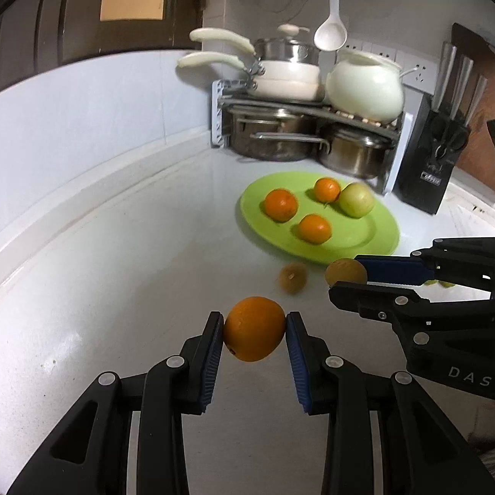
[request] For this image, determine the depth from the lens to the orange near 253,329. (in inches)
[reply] 4.2in
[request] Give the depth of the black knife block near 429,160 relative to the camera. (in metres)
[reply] 0.314m
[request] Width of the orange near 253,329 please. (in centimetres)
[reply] 2.9cm
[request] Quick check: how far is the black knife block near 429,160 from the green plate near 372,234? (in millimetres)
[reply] 224mm
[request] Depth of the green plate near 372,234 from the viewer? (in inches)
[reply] 11.1in
